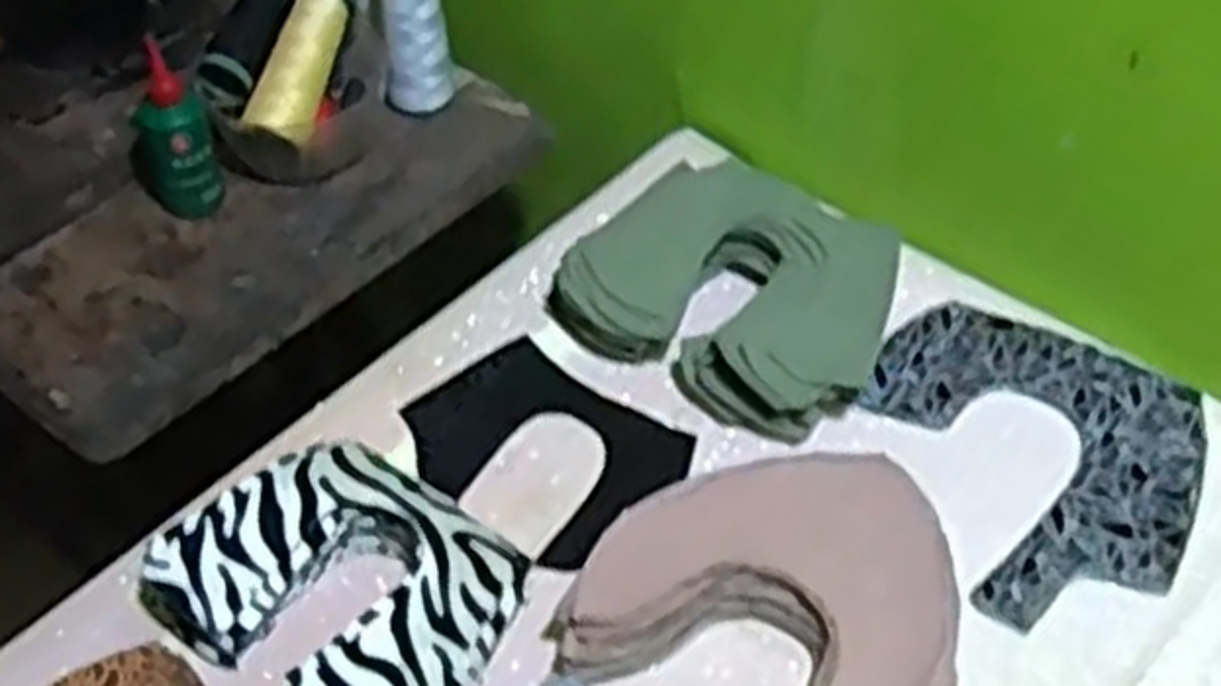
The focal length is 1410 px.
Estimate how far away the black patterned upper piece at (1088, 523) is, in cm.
74.1
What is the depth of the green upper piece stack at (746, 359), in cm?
79.5
